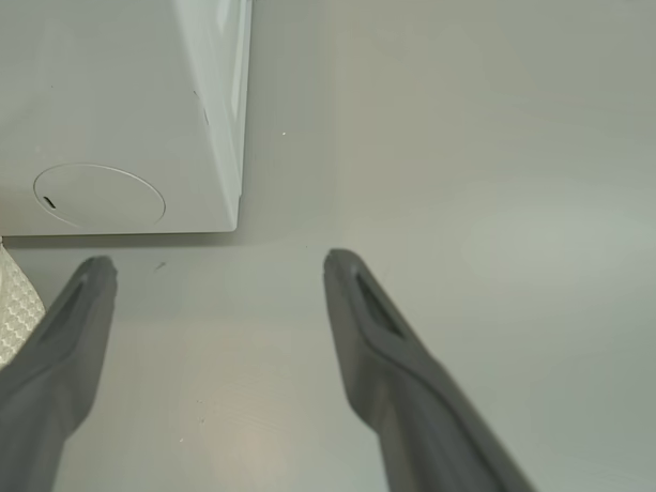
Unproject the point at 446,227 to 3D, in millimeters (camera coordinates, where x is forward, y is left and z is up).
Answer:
(505, -104, 18)

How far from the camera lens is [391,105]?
57.6 centimetres

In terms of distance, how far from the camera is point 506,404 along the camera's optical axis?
1.421 ft

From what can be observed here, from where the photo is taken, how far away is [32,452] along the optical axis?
64mm

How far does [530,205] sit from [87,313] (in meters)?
0.491

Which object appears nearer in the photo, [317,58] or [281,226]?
[281,226]

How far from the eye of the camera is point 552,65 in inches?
23.90

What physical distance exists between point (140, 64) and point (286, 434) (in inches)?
11.42

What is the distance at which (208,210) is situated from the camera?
432 millimetres

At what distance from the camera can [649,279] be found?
0.488 meters

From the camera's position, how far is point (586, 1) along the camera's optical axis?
2.146 feet

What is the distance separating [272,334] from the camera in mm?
453

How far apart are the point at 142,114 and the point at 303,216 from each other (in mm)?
214

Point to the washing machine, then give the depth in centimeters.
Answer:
(19,85), 29.0 centimeters

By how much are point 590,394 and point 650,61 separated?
0.380 meters

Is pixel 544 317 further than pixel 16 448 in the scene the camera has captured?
Yes

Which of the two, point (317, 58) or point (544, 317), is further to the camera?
point (317, 58)

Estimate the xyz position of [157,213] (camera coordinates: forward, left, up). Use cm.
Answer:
(43.2, 14.3, 2.7)
